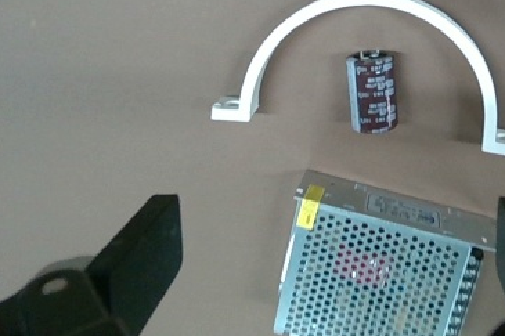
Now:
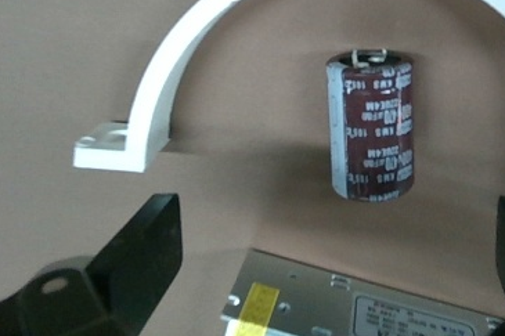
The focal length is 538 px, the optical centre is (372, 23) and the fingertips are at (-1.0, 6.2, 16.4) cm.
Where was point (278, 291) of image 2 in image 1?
[324, 188]
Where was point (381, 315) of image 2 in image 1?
[383, 203]
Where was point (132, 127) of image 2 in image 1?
[243, 97]
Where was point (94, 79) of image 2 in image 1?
[217, 72]
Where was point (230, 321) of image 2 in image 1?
[298, 200]
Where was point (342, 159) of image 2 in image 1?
[356, 110]
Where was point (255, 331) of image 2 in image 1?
[312, 204]
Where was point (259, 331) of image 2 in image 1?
[315, 204]
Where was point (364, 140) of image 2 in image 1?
[367, 99]
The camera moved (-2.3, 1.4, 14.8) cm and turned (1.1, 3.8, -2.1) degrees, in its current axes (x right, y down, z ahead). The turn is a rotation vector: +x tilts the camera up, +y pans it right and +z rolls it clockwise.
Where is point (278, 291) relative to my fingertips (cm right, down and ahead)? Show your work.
In image 1: (324, 188)
Lens distortion: small
Without the rotation = (324, 188) rotated by (-1.1, -3.8, 2.1) degrees = (281, 198)
Disparity in y = 198 − 291 = -93 px
Pixels from centre = 198 − 23 = 175 px
Depth = (focal length × move down − pixels from centre × move ahead) ÷ disparity = (538 × 1.4 − 175 × 14.8) ÷ (-93) = (753.2 − 2590) ÷ (-93) = -1836.8 ÷ (-93) = 19.8 cm
Right of the camera = (x − centre x) × depth ÷ focal length = (278 − 372) × 19.8 ÷ 538 = -3.5 cm
Down from the camera = (y − centre y) × depth ÷ focal length = (291 − 23) × 19.8 ÷ 538 = 9.9 cm
From the fingertips = (right, down, depth) − fingertips = (-3.5, 9.9, 19.8) − (-1.0, 6.2, 16.4) = (-2.5, 3.7, 3.4) cm
Between the fingers? no
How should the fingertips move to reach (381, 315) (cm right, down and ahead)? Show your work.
In image 1: (383, 203)
Lens distortion: small
Without the rotation = (383, 203) rotated by (-1.1, -3.8, 2.1) degrees = (340, 214)
Disparity in y = 214 − 315 = -101 px
Pixels from centre = 214 − 23 = 191 px
Depth = (focal length × move down − pixels from centre × move ahead) ÷ disparity = (538 × 1.4 − 191 × 14.8) ÷ (-101) = (753.2 − 2826.8) ÷ (-101) = -2073.6 ÷ (-101) = 20.5 cm
Right of the camera = (x − centre x) × depth ÷ focal length = (381 − 372) × 20.5 ÷ 538 = 0.3 cm
Down from the camera = (y − centre y) × depth ÷ focal length = (315 − 23) × 20.5 ÷ 538 = 11.1 cm
From the fingertips = (right, down, depth) − fingertips = (0.3, 11.1, 20.5) − (-1.0, 6.2, 16.4) = (1.3, 4.9, 4.1) cm
Between the fingers? no
